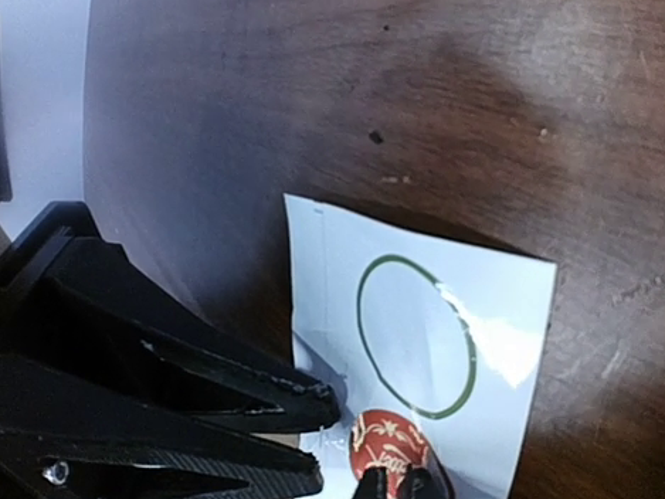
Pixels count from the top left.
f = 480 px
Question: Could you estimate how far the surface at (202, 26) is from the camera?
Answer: 15.6 cm

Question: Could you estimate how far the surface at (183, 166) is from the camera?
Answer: 18.4 cm

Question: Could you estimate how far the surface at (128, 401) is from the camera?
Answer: 9.3 cm

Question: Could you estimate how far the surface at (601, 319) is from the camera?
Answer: 5.8 cm

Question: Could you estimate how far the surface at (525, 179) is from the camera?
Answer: 6.5 cm

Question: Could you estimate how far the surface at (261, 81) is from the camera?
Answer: 12.4 cm

